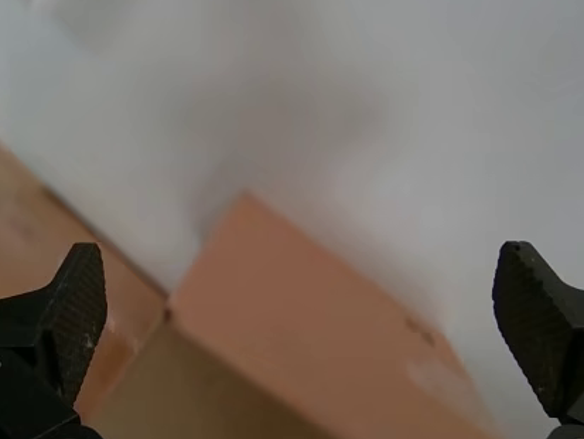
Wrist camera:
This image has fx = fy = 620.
Tell me how far into the scene the spot at <393, 101> sits, measured from the camera. Use cm. Format: JSON
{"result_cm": 46.3}

How much distance separates the camera from the spot at <255, 142>? Use cm. Format: JSON
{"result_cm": 49.3}

What's the range from the camera to the spot at <229, 2>? Use cm. Format: JSON
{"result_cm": 45.9}

Report the depth value at the spot at <349, 173>. Use cm. Format: JSON
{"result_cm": 49.1}

Please estimate how far the spot at <229, 2> lies from the spot at <409, 123>. Use cm. Format: JSON
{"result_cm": 16.2}

If I'm looking through this camera, how far away is the spot at <88, 71>? Use cm. Format: JSON
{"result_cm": 49.2}

